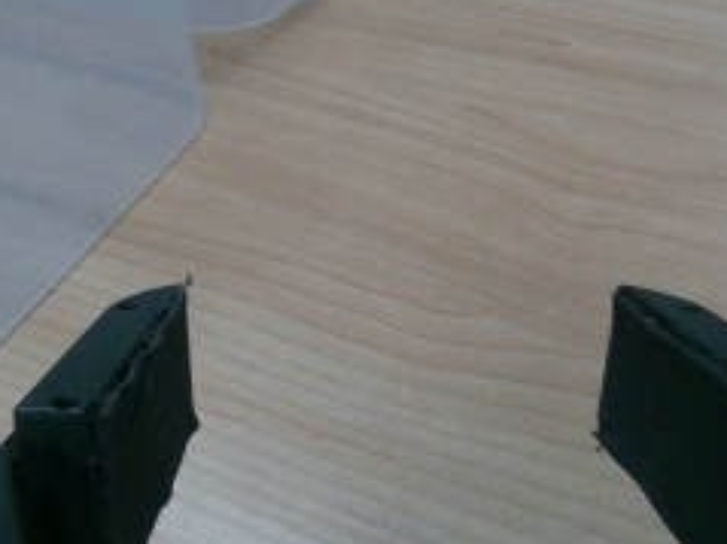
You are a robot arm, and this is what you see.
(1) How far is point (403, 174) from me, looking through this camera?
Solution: 233 millimeters
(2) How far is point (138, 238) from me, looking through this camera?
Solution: 215 millimeters
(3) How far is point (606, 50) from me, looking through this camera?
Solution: 283 millimeters
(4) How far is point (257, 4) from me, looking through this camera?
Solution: 274 millimeters
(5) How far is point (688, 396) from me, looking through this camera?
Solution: 81 millimeters
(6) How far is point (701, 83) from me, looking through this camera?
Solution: 265 millimeters
